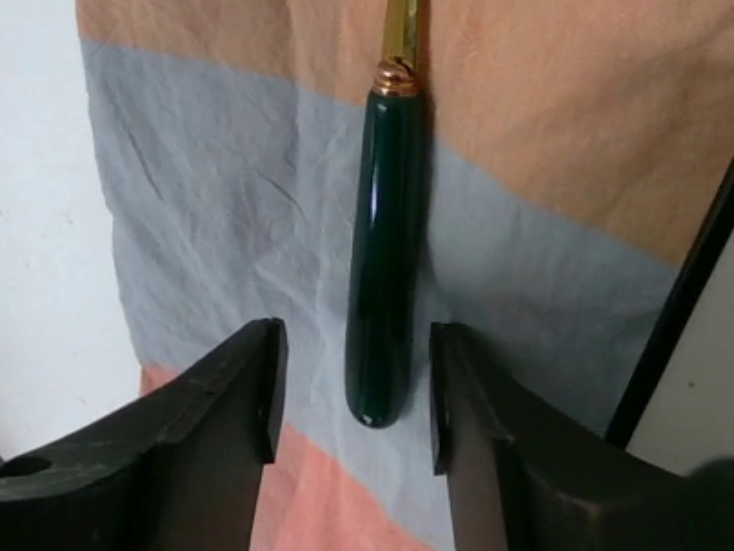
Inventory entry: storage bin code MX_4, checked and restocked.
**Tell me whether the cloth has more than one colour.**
Yes, the cloth has more than one colour.

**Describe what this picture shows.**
A dark green-handled utensil with a gold-coloured metal neck lies on a wrinkled grey, orange and coral cloth, with two black gripper fingers on either side of its lower end.

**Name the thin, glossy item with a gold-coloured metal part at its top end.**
A utensil with a dark green handle

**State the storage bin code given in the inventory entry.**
The storage bin code is MX_4.

**Estimate the distance between the camera and the dark green handle at pixel <386, 251>. A rough figure will do.**
0.14 m

